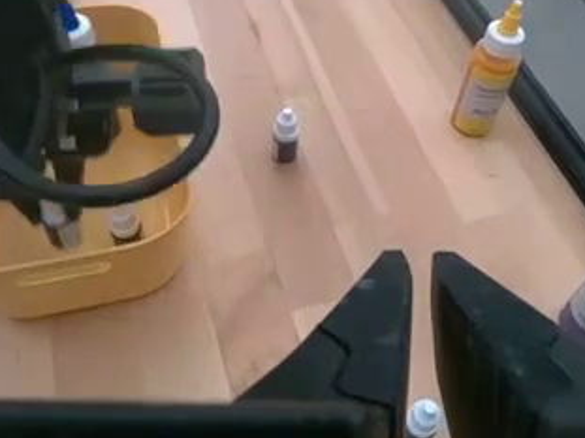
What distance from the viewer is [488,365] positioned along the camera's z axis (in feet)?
0.235

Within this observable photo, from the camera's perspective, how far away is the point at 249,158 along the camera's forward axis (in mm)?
462

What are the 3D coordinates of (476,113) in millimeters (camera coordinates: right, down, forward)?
(145, -82, 466)

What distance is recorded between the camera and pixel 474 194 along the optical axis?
453 millimetres

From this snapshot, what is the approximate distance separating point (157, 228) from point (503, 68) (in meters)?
0.269

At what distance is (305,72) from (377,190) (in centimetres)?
13.6

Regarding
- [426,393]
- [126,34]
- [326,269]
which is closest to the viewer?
[426,393]

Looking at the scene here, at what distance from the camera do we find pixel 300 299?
0.397m

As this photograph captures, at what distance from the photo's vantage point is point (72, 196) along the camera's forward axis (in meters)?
0.206

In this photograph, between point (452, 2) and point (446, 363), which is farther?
point (452, 2)

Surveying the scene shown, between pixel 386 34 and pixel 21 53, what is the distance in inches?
16.06

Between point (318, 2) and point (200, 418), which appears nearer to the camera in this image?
point (200, 418)

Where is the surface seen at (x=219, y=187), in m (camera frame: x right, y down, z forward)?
(-0.051, -0.023, 0.446)

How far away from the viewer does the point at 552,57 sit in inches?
70.72

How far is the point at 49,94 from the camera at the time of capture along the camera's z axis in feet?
0.771

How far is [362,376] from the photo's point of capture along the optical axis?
6.5cm

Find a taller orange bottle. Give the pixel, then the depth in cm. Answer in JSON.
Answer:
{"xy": [491, 68], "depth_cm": 43.2}

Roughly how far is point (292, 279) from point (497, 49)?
218 mm
